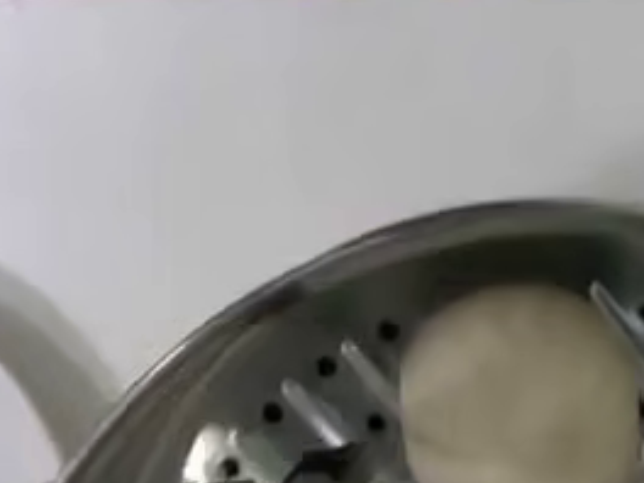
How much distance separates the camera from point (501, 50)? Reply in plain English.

From where the picture was taken, point (501, 50) is about 402 mm away.

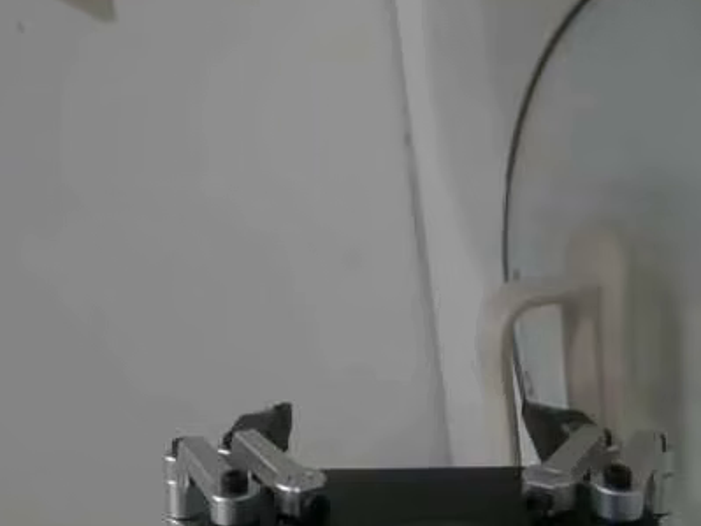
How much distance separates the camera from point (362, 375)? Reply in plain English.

From where the picture was taken, point (362, 375) is about 584 mm away.

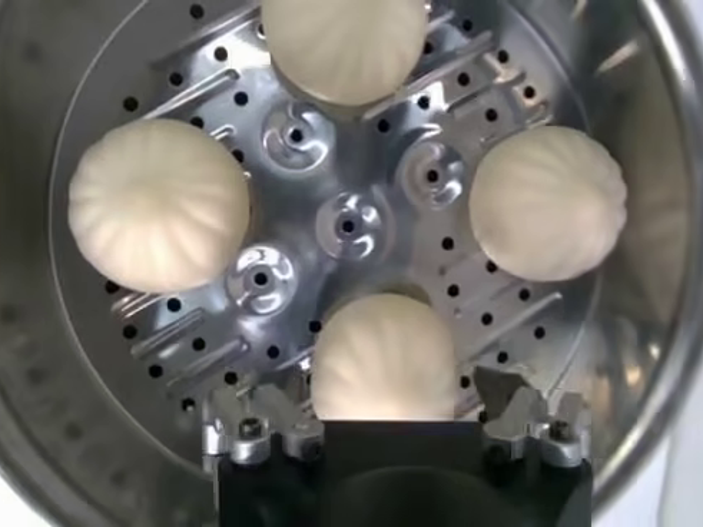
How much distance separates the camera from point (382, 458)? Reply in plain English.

From where the picture was taken, point (382, 458) is about 145 mm away.

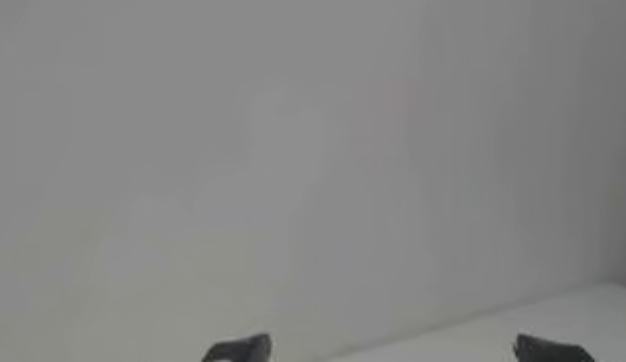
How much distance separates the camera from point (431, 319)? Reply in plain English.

From where the picture was taken, point (431, 319) is about 620 mm away.

